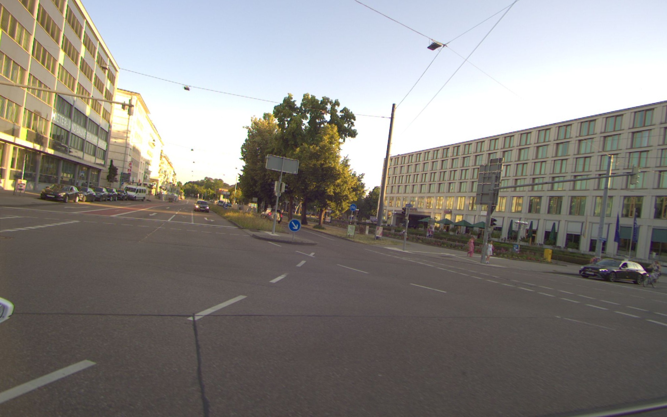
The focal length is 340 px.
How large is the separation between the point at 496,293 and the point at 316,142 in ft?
111

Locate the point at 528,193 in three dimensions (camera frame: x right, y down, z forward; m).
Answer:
(36.70, -4.49, 65.03)

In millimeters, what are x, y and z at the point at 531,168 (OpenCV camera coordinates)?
(37283, -9017, 64989)

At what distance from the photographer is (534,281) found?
15.1m

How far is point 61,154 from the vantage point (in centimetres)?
4211

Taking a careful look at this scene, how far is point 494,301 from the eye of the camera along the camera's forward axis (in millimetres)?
8191

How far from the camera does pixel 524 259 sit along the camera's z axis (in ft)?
102

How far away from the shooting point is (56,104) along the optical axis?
39865mm

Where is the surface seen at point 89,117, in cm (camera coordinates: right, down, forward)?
(-3671, -1445, 5124)

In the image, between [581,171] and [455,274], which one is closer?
[455,274]

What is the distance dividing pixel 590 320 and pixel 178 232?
48.1ft

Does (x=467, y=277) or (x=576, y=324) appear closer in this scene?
(x=576, y=324)

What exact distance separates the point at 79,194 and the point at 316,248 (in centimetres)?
3024

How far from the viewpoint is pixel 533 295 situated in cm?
1014

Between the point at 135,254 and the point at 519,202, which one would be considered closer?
the point at 135,254

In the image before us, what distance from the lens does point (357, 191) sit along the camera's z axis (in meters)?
39.9

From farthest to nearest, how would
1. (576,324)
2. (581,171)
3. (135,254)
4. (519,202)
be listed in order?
(519,202)
(581,171)
(135,254)
(576,324)

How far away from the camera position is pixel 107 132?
2458 inches

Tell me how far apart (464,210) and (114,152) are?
8051 centimetres

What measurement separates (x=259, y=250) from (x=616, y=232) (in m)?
52.1

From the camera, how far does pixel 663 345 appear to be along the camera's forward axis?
6160 mm

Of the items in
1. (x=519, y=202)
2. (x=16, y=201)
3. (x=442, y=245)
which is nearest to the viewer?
(x=16, y=201)

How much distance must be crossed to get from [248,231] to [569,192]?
58327mm
